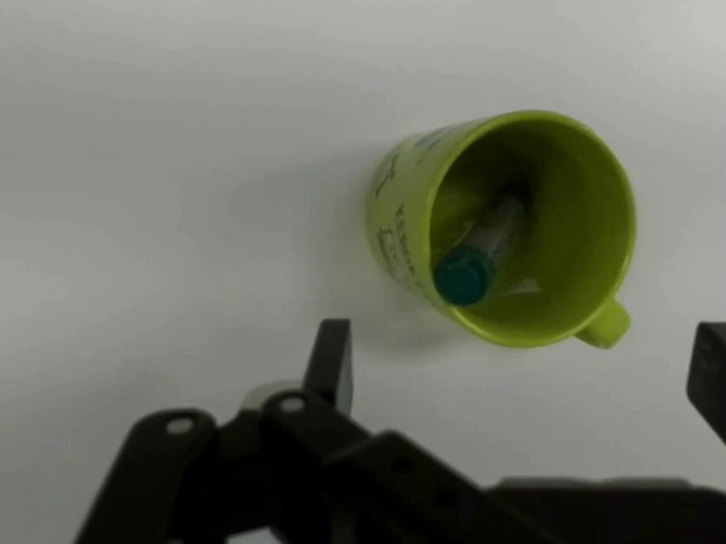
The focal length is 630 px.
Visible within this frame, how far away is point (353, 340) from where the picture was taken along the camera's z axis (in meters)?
0.306

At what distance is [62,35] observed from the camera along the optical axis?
0.261 m

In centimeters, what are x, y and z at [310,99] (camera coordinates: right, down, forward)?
(-2.3, -7.7, 28.4)

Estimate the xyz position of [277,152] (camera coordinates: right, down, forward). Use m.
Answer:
(-0.038, -0.053, 0.285)

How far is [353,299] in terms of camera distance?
303 mm

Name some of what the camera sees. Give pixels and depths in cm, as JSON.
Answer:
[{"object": "marker", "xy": [484, 247], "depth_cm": 20.5}]

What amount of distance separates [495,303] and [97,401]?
0.178 m

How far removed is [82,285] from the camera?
27.7cm

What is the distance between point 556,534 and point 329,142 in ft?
0.752

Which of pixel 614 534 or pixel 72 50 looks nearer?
pixel 614 534

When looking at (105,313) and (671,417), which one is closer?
(105,313)

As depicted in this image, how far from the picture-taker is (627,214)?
0.212m

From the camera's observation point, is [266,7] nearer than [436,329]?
Yes

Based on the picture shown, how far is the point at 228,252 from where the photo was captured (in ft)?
0.943

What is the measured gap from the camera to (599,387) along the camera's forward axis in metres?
0.341

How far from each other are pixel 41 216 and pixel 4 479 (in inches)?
4.54

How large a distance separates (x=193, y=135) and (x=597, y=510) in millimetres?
234

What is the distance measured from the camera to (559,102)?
0.308 meters
